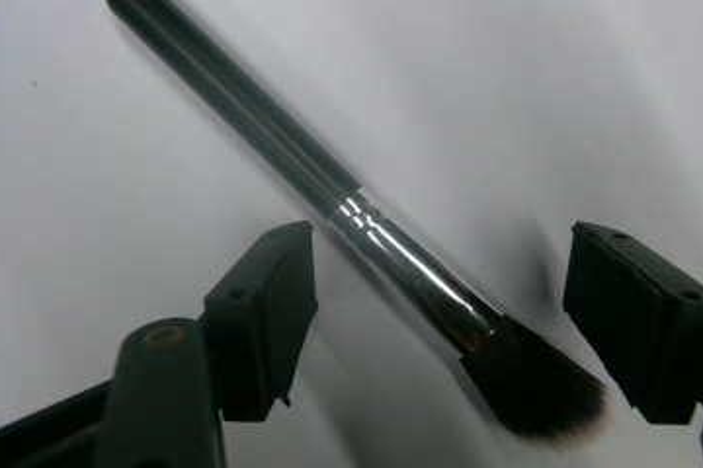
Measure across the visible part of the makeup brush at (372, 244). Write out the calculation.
Real size ≈ 13.4 cm
Endpoints: (152, 50), (582, 430)
Size in pixels = sqrt((582 - 152)^2 + (430 - 50)^2) = 574 px
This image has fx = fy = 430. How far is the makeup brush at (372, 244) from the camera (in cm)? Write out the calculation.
Distance from the camera = focal length * real size / size in pixels = 430 * 13.4 / 574 = 10.0 cm
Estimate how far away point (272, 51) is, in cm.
10.7
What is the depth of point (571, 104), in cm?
11.1
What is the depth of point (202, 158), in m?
0.108
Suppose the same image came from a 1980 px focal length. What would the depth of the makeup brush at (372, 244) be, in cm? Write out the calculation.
Distance from the camera = focal length * real size / size in pixels = 1980 * 13.4 / 574 = 46.2 cm
